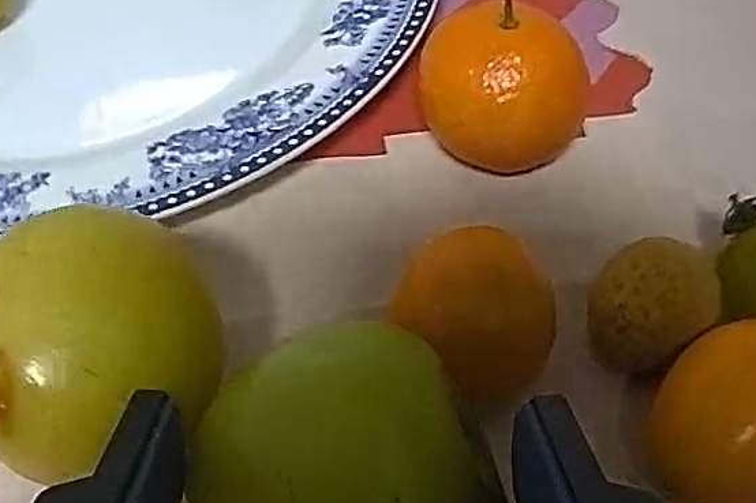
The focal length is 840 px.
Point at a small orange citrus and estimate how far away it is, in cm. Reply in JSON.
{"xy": [474, 312], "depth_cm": 14.5}
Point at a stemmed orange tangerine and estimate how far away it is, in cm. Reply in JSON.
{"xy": [504, 89], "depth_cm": 17.9}
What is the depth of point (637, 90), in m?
0.216
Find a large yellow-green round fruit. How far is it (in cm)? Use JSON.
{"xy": [82, 341], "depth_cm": 12.0}
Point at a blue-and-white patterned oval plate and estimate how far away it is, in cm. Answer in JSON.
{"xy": [359, 19], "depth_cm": 22.1}
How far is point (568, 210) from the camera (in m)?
0.190
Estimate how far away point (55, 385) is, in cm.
11.8
